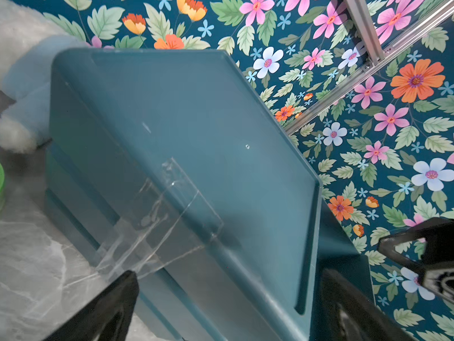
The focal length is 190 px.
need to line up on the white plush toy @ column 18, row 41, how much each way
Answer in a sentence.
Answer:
Aligning the claw with the white plush toy @ column 18, row 41 in the gripper's frame takes 25.0 centimeters left and 11.6 centimeters up.
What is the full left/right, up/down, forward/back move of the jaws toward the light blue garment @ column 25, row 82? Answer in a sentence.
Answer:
The three-part move needed to put the fingertips on the light blue garment @ column 25, row 82 is 24.7 centimeters left, 7.6 centimeters up and 18.3 centimeters forward.
